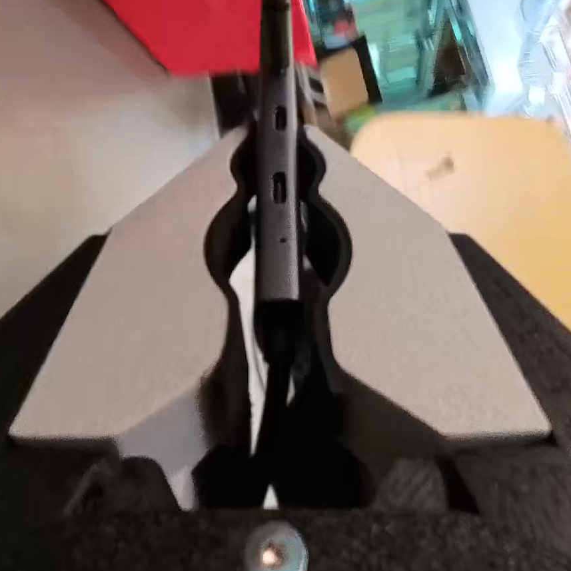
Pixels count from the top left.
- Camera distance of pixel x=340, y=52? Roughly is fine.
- 2.77 meters
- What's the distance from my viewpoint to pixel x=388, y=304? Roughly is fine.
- 0.08 meters
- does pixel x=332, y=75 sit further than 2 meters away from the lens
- yes
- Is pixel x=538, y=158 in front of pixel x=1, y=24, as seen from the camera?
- no
